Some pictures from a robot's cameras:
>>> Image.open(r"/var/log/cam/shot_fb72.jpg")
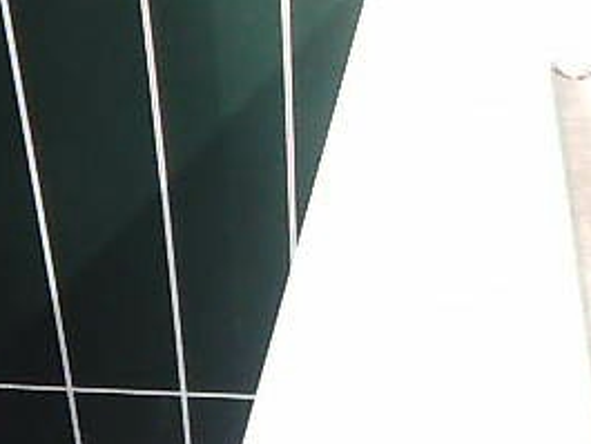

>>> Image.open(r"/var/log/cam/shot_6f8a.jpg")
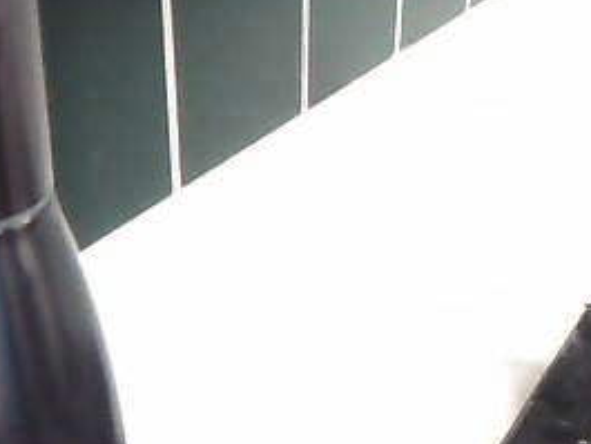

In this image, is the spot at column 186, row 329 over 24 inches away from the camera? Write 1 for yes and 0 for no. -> 0
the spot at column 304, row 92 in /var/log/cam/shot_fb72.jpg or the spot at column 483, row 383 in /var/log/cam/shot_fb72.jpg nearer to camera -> spot at column 483, row 383 in /var/log/cam/shot_fb72.jpg
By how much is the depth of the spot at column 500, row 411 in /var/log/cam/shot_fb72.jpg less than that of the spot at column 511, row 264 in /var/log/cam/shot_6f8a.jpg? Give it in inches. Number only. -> 6.3
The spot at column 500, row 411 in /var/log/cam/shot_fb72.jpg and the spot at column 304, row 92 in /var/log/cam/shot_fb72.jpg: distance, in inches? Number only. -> 14.1
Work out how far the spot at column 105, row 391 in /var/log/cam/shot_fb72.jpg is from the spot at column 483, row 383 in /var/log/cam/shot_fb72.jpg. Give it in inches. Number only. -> 19.7
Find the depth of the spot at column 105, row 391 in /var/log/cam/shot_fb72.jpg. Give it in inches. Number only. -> 28.5
